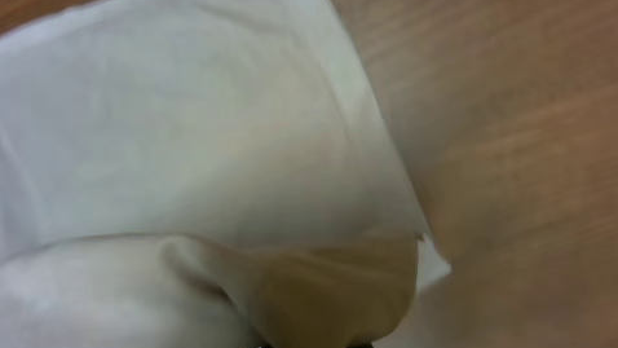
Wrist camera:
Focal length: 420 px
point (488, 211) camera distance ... 0.285 meters
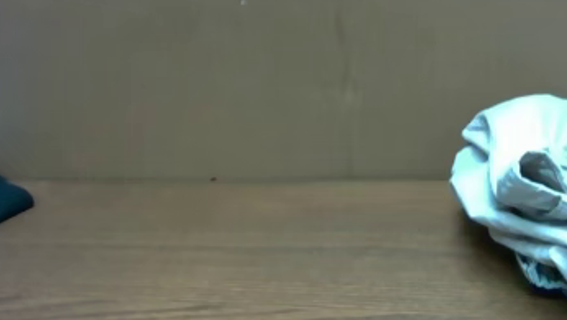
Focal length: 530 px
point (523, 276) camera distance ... 0.411 meters
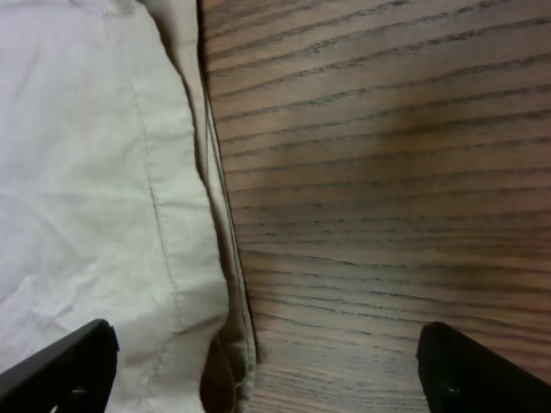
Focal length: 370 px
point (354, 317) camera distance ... 0.177 meters
